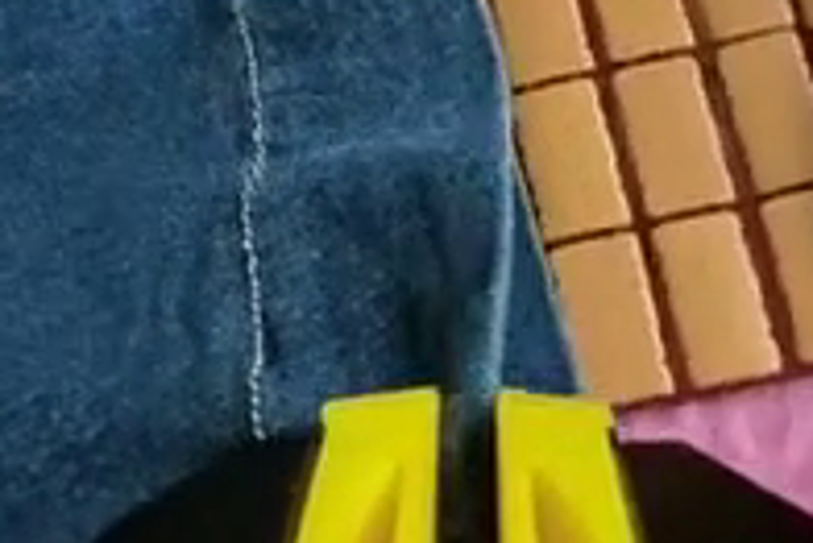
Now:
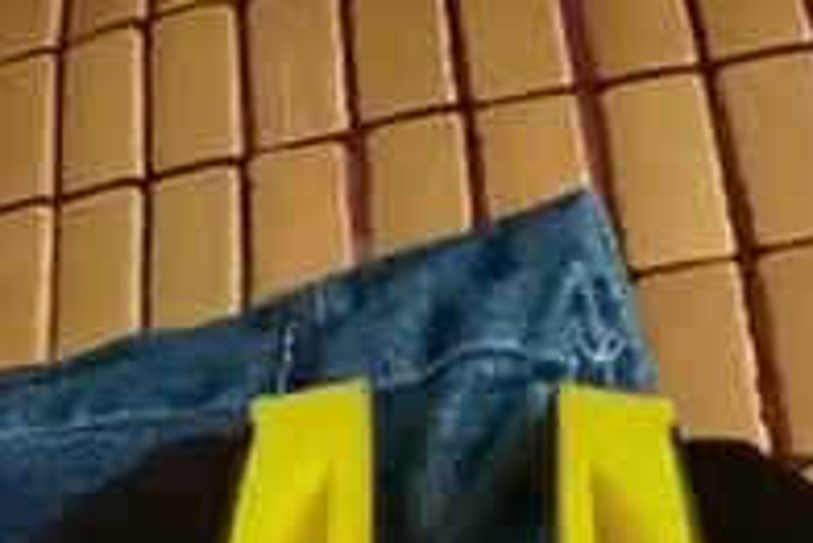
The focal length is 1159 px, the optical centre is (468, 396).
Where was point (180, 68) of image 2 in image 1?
out of view
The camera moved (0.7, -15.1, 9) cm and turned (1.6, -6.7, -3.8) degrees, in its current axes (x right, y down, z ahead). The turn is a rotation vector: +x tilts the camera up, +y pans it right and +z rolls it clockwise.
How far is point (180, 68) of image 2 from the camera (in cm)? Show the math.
Match in image 1: out of view, so can't triangulate
Depth by eye ≈ 24.3 cm
